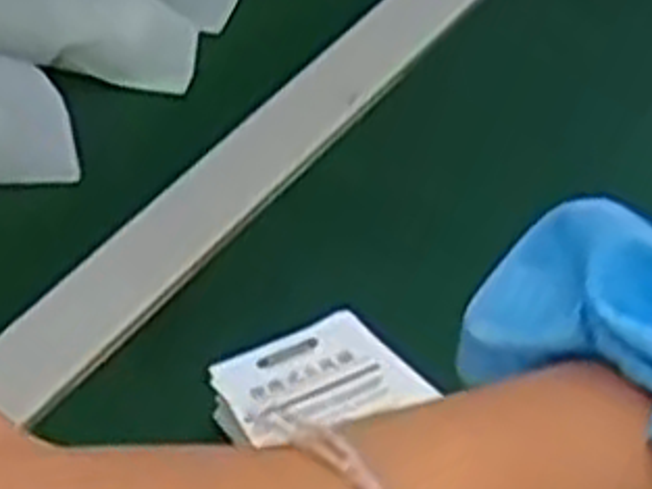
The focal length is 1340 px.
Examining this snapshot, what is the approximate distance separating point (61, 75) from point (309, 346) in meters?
0.24

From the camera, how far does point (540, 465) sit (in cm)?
30.0

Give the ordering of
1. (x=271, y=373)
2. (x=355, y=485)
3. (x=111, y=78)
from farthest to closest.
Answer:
(x=111, y=78) → (x=271, y=373) → (x=355, y=485)

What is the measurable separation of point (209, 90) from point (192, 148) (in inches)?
1.58

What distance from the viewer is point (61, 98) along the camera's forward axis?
2.010 ft

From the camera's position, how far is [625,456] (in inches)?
11.77

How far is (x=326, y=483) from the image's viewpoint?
28.0 cm

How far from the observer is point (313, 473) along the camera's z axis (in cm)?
28.3

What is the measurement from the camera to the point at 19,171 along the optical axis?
590mm

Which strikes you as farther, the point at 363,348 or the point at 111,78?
the point at 111,78

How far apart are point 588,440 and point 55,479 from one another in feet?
0.39

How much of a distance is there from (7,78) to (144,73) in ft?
0.22

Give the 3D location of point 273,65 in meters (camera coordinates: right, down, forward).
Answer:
(-0.027, -0.091, 0.678)

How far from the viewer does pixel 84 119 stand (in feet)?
2.02

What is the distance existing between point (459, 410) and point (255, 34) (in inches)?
15.72

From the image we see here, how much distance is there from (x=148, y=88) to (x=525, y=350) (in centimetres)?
34.5

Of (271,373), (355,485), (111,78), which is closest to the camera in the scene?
(355,485)

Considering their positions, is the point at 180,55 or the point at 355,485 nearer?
the point at 355,485

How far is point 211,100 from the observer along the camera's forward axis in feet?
2.12

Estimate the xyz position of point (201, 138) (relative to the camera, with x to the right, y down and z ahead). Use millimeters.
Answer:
(-59, -50, 631)

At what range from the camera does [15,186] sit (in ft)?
1.94

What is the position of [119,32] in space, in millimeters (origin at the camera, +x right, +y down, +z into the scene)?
(-101, -104, 653)
